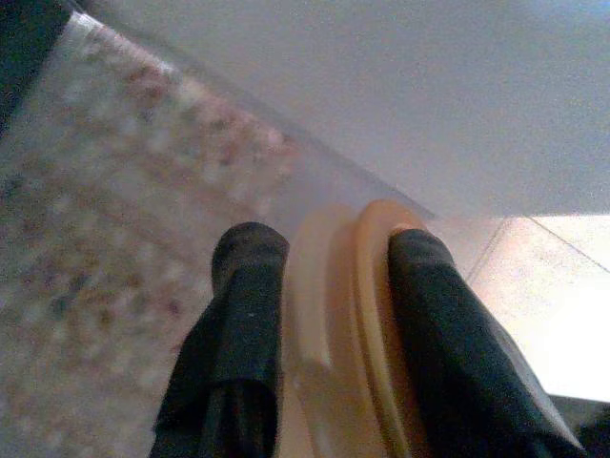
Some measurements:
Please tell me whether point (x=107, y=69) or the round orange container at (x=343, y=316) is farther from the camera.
point (x=107, y=69)
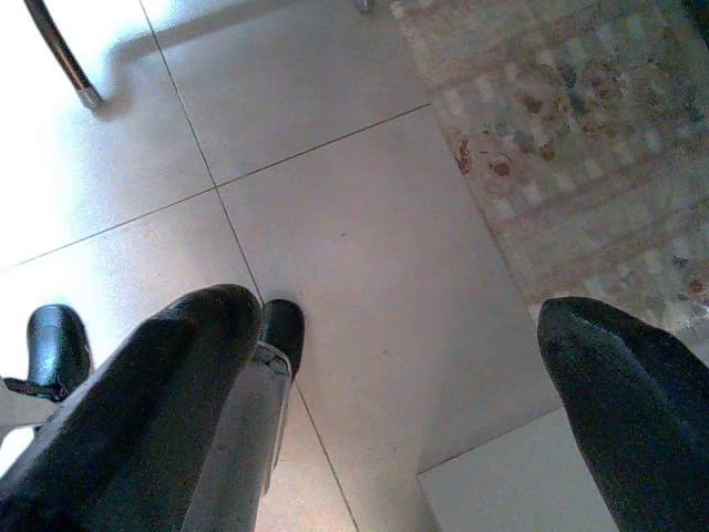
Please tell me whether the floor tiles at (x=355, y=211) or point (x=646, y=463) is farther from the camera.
floor tiles at (x=355, y=211)
